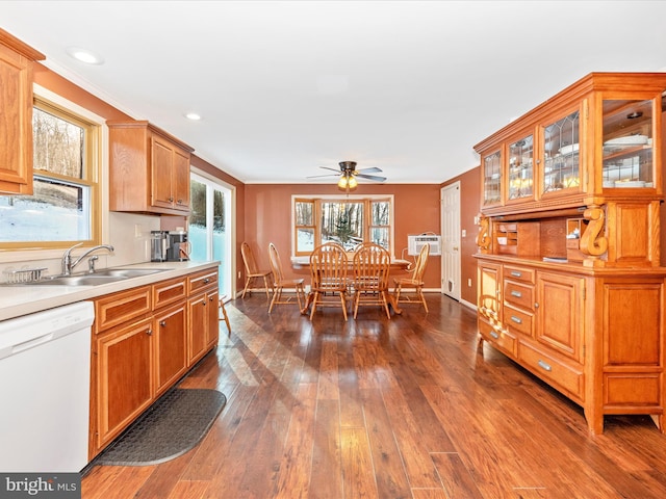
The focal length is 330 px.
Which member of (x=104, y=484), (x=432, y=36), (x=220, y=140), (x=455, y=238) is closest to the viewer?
(x=104, y=484)

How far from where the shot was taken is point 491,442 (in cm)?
177

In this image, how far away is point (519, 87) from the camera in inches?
98.7

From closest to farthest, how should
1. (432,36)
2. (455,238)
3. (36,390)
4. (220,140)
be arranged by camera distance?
(36,390) < (432,36) < (220,140) < (455,238)

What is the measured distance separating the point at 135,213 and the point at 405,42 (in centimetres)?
260

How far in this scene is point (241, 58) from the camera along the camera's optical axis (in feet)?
6.91

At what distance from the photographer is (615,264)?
191cm

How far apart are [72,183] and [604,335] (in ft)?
11.8

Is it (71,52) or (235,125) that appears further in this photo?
(235,125)

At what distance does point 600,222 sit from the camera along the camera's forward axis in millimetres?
1930

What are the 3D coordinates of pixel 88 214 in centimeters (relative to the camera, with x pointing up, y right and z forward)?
(27, -187, 252)

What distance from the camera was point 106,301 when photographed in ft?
5.30

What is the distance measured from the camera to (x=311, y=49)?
6.59 feet

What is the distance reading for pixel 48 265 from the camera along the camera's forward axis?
2.10m

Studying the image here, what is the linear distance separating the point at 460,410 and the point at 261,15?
2.57 meters

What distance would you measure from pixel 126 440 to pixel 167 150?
2.23m

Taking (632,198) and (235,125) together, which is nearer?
(632,198)

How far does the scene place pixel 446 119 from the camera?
10.4 feet

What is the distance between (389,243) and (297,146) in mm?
3223

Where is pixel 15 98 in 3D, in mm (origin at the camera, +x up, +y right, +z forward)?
(731, -1535, 1583)

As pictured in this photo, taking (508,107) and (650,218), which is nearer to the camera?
(650,218)

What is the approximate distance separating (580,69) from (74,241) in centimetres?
374

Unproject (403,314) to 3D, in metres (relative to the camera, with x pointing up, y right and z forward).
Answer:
(-0.93, 1.01, 4.70)
